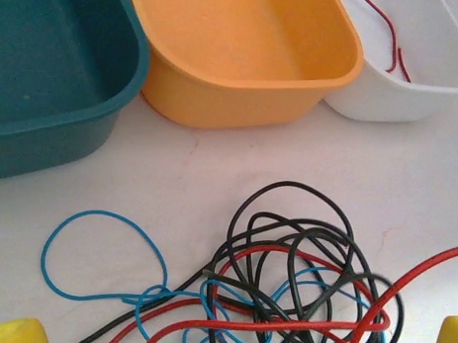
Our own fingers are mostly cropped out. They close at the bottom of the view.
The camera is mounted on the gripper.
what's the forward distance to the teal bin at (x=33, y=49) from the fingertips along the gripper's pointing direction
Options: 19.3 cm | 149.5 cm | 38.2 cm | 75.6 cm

19.3 cm

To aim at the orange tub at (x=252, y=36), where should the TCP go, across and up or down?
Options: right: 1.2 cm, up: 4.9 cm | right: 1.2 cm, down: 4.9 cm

right: 1.2 cm, up: 4.9 cm

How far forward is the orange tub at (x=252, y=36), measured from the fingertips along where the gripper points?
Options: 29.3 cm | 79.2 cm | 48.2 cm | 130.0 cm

29.3 cm

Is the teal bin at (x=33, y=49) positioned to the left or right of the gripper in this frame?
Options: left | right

left

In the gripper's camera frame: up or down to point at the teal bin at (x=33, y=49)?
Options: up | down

up

